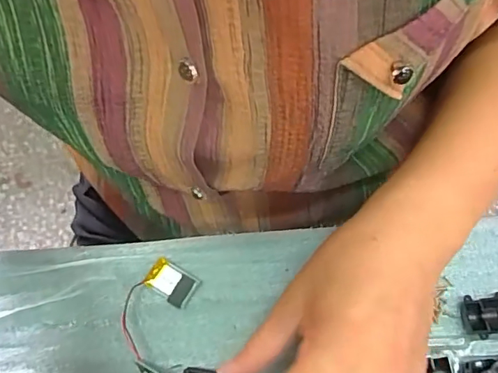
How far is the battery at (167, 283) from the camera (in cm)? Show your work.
Endpoints: (150, 268), (191, 295)
Actual span ≈ 3.2 cm
Span in pixels = sqrt((191 - 150)^2 + (295 - 268)^2) = 49 px
Focal length ≈ 480 px
Depth = focal length * actual span / span in pixels = 480 * 3.2 / 49 = 31.3 cm
